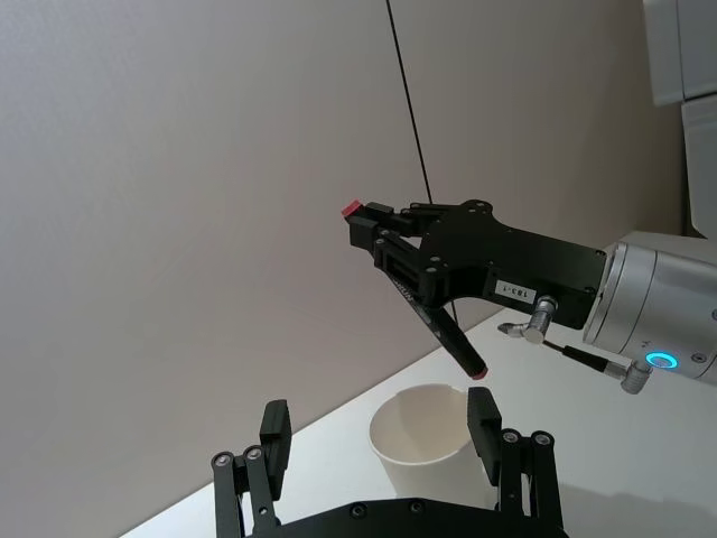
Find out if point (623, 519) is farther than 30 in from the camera no
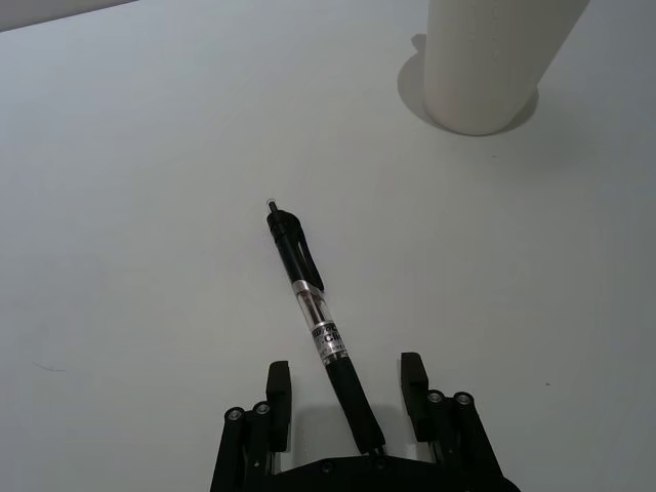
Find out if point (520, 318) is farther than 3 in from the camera yes
